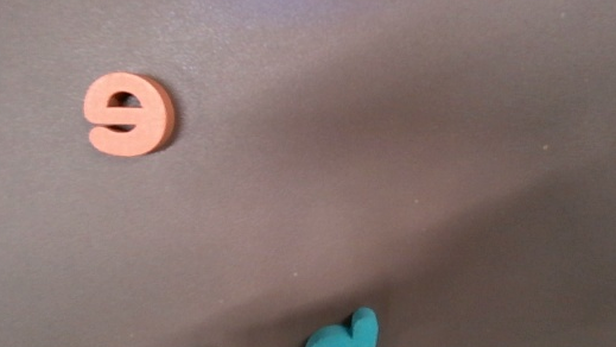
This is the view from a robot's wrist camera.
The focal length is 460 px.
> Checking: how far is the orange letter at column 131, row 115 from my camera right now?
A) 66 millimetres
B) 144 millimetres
B
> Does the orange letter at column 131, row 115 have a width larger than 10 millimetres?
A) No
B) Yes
B
